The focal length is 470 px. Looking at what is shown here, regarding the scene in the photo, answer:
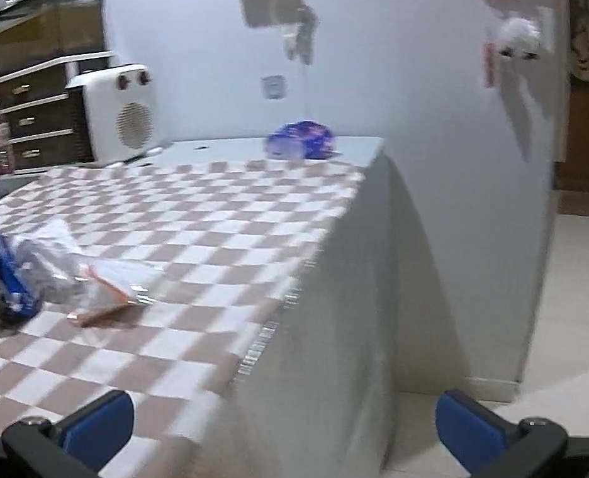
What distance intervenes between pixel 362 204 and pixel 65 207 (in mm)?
510

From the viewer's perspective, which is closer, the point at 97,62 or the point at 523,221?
the point at 523,221

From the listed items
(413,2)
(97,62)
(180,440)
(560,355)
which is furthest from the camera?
(560,355)

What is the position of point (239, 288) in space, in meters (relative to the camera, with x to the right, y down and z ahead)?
(-0.051, 0.046, 0.435)

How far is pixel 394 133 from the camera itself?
1.05 m

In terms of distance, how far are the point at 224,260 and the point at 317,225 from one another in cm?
12.4

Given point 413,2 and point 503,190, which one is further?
point 503,190

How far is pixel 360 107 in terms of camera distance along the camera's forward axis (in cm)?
105.7

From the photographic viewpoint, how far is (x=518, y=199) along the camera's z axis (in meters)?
1.01

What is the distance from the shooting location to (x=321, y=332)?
0.51 m

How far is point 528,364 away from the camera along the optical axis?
1343 mm

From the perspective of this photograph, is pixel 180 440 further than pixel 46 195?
No

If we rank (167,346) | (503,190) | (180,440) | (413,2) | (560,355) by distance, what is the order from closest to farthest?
1. (180,440)
2. (167,346)
3. (413,2)
4. (503,190)
5. (560,355)

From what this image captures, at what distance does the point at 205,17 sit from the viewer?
1.08 meters

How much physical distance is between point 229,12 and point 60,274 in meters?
0.86

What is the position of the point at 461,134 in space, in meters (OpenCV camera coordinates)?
(0.378, -0.241, 1.004)

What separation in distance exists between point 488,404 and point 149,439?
3.935 feet

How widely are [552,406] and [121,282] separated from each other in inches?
49.89

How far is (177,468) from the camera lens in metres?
0.23

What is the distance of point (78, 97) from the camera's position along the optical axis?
91.0 centimetres

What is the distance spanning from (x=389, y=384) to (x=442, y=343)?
26.2 cm

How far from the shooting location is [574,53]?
243.4 centimetres

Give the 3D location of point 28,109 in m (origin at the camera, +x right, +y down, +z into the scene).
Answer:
(-0.701, -0.357, 1.072)
